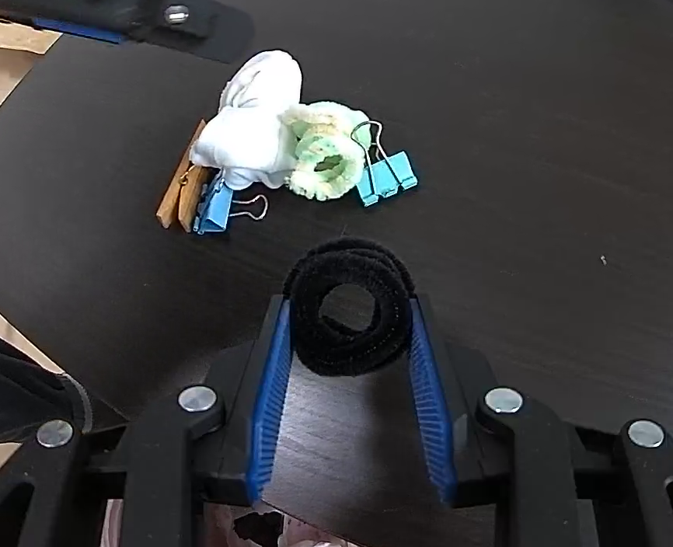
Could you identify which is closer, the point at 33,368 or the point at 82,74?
the point at 82,74

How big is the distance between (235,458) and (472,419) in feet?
0.13

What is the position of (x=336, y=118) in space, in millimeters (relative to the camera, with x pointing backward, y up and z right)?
(-187, 63, 0)

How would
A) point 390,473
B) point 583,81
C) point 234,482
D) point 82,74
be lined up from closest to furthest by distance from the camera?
point 234,482 < point 390,473 < point 583,81 < point 82,74

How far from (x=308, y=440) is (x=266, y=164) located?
11.3cm

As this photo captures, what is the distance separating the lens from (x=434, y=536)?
145mm

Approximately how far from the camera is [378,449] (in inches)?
6.38

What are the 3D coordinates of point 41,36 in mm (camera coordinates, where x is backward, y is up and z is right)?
(-717, 432, -584)

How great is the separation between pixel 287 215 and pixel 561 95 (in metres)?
0.15

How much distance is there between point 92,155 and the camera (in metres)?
0.25

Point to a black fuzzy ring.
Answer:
(350, 323)

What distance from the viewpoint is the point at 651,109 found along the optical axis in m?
0.19

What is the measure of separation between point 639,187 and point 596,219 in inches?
1.16

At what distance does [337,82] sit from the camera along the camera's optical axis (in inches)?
9.42

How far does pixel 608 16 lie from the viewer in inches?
8.91

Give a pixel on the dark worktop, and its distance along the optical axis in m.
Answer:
[579, 125], 0.199 m

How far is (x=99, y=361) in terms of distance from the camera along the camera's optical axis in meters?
0.20

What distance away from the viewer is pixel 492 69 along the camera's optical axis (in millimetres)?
224

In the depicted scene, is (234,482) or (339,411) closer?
(234,482)
